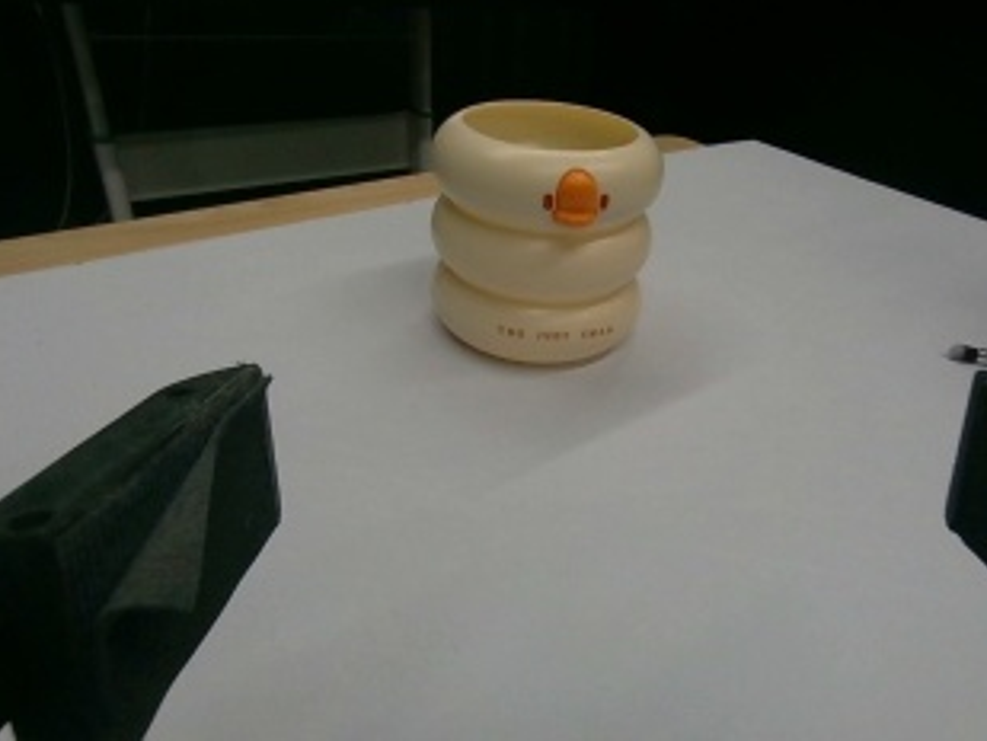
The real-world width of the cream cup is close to 98 mm.
